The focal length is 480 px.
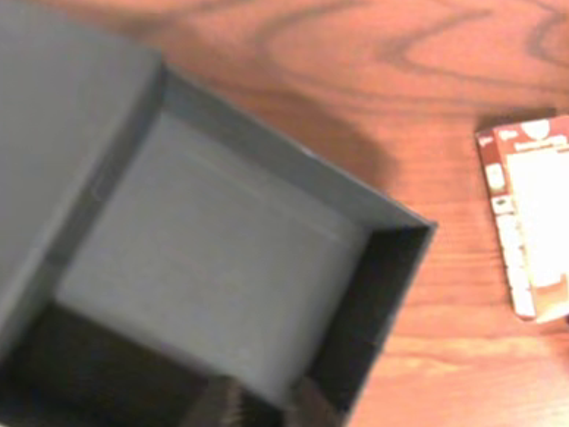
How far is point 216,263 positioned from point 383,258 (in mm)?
112

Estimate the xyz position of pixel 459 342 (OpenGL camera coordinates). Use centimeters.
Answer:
(13.3, -9.9, -36.7)

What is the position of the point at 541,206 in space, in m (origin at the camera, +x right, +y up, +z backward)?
(0.194, 0.005, -0.369)

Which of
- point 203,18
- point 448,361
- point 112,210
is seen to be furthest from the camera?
point 448,361

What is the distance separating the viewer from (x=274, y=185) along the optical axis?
1.110 feet

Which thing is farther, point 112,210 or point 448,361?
point 448,361

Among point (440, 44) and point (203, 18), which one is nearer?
point (203, 18)

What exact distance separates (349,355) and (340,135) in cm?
15.9

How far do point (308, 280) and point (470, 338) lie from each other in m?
0.138

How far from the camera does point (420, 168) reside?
14.66 inches

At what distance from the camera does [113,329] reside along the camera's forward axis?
0.299 m

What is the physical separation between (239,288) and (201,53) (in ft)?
0.543

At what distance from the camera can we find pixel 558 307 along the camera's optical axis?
36.2 centimetres

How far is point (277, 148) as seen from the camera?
0.290m

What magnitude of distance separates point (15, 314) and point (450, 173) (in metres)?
0.314

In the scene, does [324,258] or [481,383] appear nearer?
[324,258]

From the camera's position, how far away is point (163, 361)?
1.003ft

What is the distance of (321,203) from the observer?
345mm

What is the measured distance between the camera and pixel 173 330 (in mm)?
310

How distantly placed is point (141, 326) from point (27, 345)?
7.0cm

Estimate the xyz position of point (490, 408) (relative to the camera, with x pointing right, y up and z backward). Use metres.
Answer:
(0.159, -0.151, -0.369)

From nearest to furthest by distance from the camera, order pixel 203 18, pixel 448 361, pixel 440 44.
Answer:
pixel 203 18, pixel 448 361, pixel 440 44

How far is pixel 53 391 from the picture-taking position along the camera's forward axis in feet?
0.937
